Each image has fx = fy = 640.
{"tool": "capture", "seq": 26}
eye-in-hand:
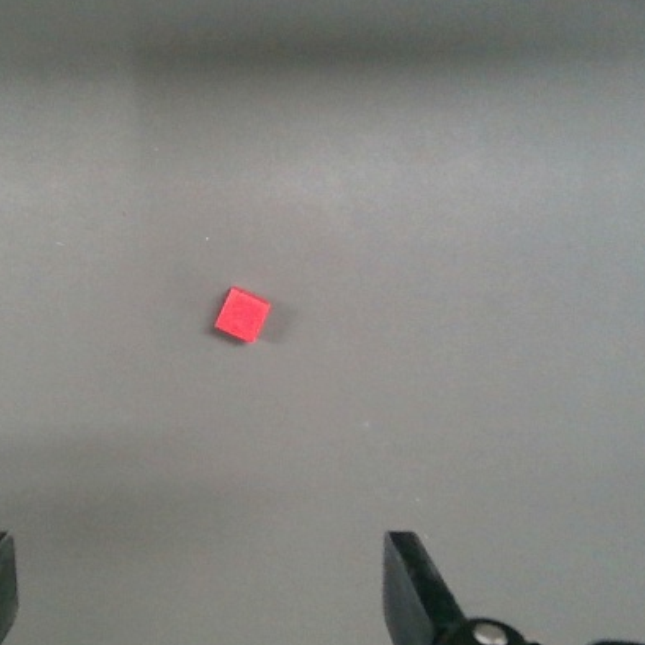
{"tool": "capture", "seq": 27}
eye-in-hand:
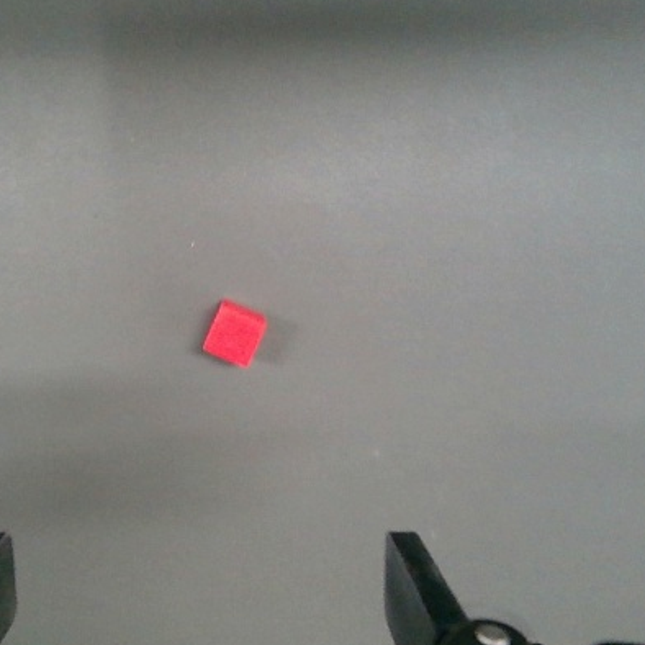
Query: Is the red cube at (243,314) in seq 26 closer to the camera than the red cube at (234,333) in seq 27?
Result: nope
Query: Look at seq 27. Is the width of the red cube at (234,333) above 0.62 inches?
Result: yep
